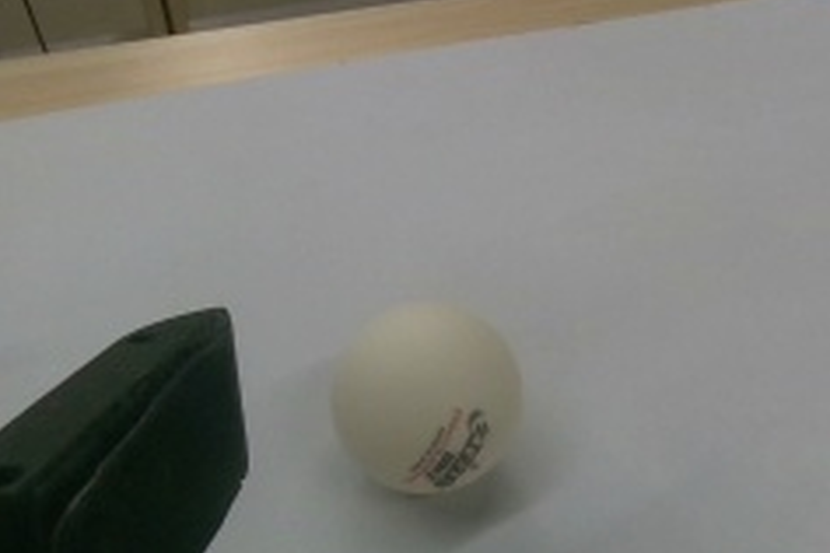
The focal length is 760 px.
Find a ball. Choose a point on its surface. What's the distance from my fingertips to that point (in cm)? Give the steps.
Where the fingertips would meet: pixel (576, 341), depth ≈ 11.4 cm
Ball: pixel (429, 397), depth ≈ 14.5 cm
Ahead = object depth − fingertip depth = 14.5 − 11.4 = 3.1 cm
Right of the fingertips ≈ -2.5 cm
Down from the fingertips ≈ 1.3 cm
Total distance = √(ahead² + right² + down²) = √(3.1² + (-2.5)² + 1.3²) = 4.2 cm
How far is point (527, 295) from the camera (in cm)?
21.8
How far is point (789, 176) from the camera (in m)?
0.276
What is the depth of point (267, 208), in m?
0.239
